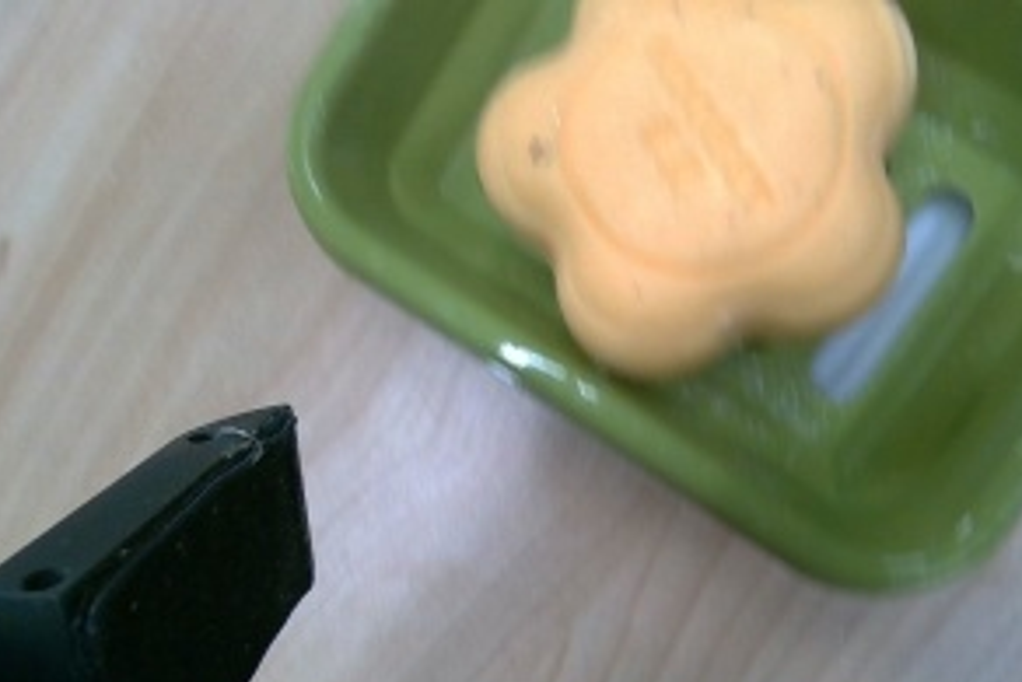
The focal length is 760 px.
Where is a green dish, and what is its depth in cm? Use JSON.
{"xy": [841, 526], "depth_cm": 11.6}
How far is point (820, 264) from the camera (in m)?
0.10
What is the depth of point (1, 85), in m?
0.16
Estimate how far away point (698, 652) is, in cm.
15.2
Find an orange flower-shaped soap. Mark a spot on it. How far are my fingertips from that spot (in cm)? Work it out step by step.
Where the fingertips would meet: pixel (670, 433), depth ≈ 11.2 cm
Orange flower-shaped soap: pixel (701, 166), depth ≈ 10.0 cm
Ahead = object depth - fingertip depth = 10.0 - 11.2 = -1.2 cm
Right of the fingertips ≈ 0.3 cm
Down from the fingertips ≈ -3.5 cm
Total distance = √(ahead² + right² + down²) = √((-1.2)² + 0.3² + (-3.5)²) = 3.7 cm
